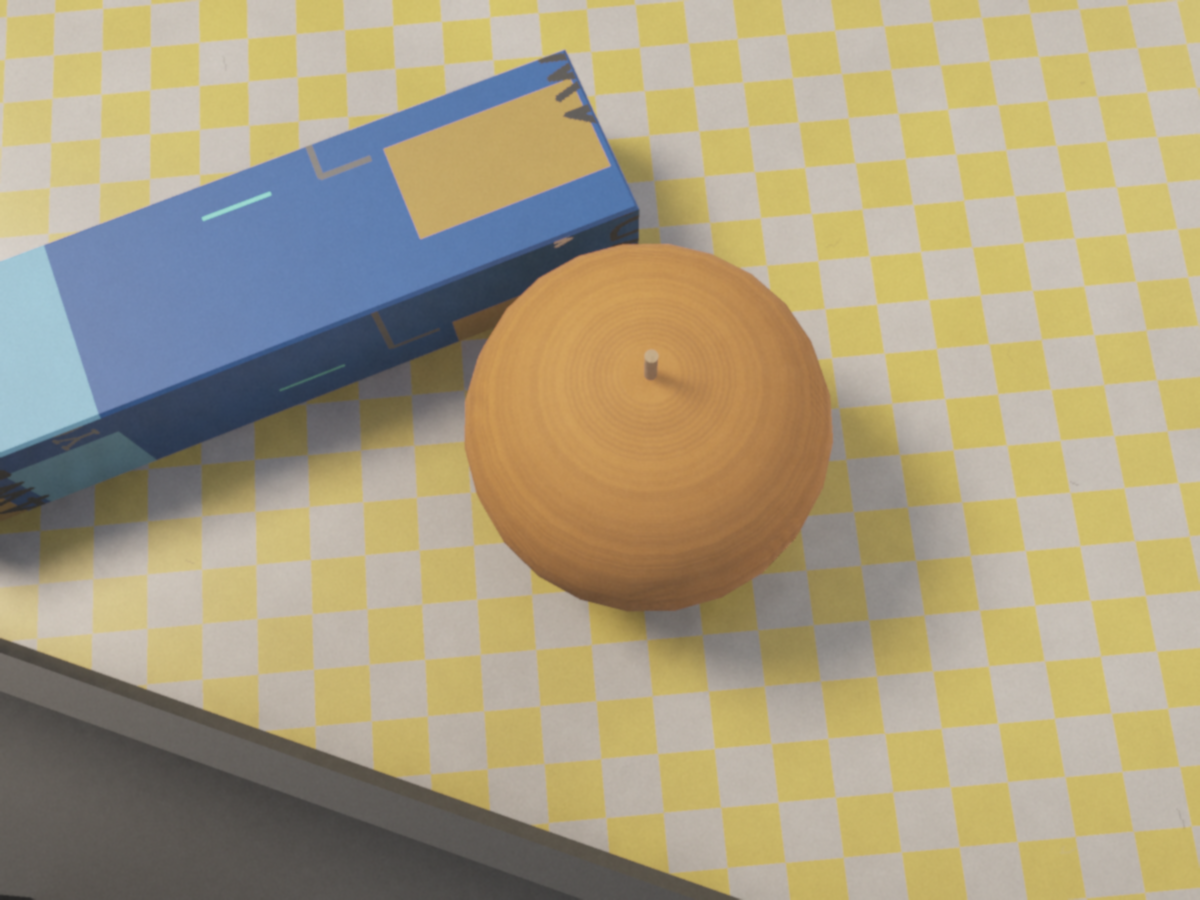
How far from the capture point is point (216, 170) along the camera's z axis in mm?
338

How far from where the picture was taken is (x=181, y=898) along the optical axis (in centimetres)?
28.8

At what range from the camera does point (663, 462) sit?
243 mm

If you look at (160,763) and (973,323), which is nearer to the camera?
(160,763)

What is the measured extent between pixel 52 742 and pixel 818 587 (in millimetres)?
179

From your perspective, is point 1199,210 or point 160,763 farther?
point 1199,210

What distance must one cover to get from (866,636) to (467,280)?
0.401 feet

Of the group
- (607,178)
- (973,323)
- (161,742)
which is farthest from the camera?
(973,323)

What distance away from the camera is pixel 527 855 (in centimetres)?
22.0

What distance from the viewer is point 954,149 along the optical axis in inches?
13.20

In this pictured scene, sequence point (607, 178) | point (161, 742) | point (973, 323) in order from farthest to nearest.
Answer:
point (973, 323) → point (607, 178) → point (161, 742)

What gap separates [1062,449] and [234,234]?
0.654ft

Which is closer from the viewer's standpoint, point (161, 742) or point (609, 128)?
point (161, 742)

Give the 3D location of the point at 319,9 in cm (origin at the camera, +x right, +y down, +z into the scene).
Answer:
(-7.5, -11.8, 35.0)

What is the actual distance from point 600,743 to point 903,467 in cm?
9.7

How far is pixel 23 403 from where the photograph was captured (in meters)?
0.283

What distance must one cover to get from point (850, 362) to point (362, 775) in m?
0.154

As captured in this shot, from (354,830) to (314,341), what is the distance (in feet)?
0.357

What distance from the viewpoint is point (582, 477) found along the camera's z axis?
0.246m

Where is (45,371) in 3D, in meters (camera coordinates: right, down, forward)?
(-0.121, -0.017, 0.285)

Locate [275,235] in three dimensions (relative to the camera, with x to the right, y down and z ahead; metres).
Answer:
(-0.072, -0.048, 0.292)

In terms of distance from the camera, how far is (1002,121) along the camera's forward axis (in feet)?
1.106

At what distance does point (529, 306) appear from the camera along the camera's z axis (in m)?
0.262
